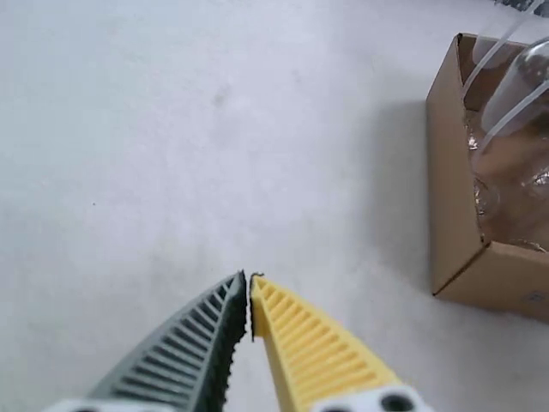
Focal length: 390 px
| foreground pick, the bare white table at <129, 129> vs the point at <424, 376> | the point at <424, 376> |
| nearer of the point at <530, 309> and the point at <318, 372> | the point at <318, 372> |
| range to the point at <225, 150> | 238 millimeters |
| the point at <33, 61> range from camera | 270 millimeters |
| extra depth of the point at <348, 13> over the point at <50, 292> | 159 millimeters |
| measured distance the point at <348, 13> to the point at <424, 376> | 295 millimeters |
